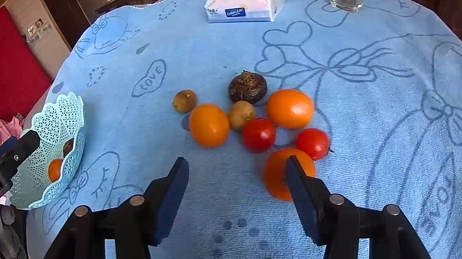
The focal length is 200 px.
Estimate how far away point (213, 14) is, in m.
0.338
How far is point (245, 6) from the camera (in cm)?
30.3
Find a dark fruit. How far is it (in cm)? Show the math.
Location: (247, 88)
Edges: (228, 86), (267, 88)
Apparent span = √((267 − 228)² + (88 − 86)²) = 39 px
Actual span ≈ 4.0 cm
Distance from the camera = focal length × actual span ÷ apparent span = 200 × 4.0 ÷ 39 = 20.5 cm
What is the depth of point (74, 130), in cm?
26.4
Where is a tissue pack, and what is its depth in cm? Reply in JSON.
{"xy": [245, 3], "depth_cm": 29.9}
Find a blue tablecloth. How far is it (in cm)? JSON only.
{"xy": [387, 102], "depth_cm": 16.5}
